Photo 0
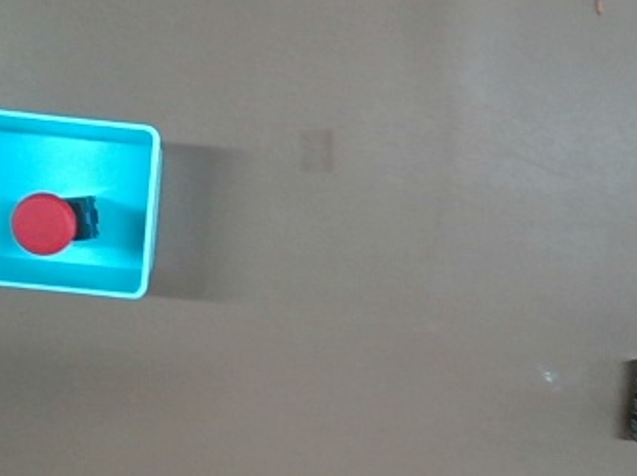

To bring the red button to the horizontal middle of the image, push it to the right.
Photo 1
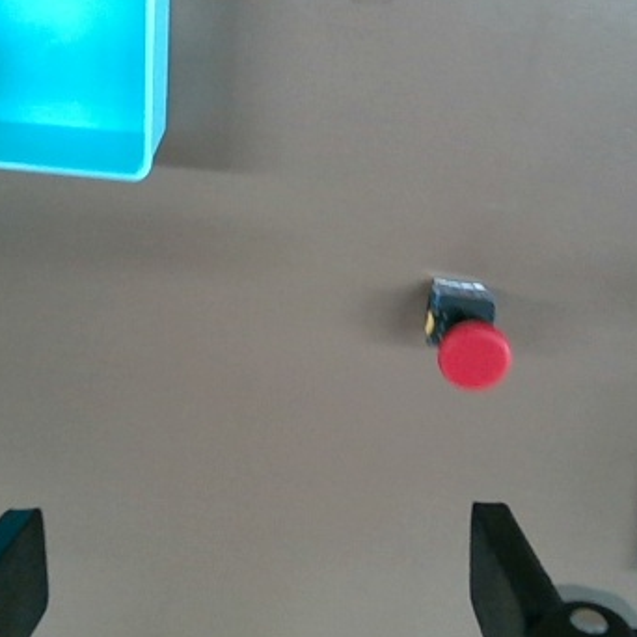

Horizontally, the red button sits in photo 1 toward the right.
